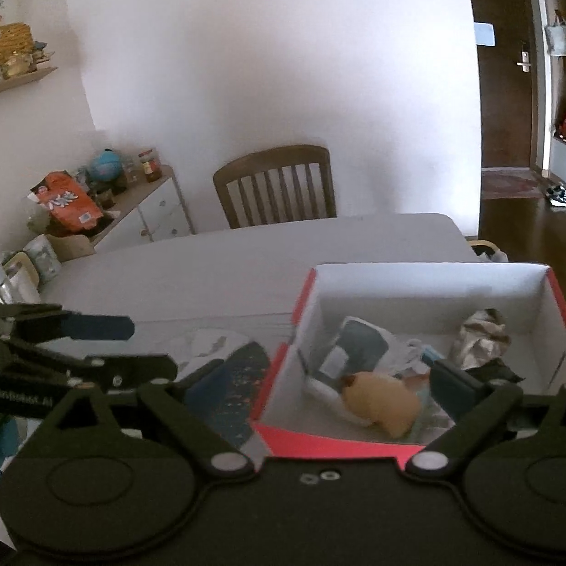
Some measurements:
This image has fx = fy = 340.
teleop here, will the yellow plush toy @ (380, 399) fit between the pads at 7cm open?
Yes.
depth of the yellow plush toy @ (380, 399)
Around 0.29m.
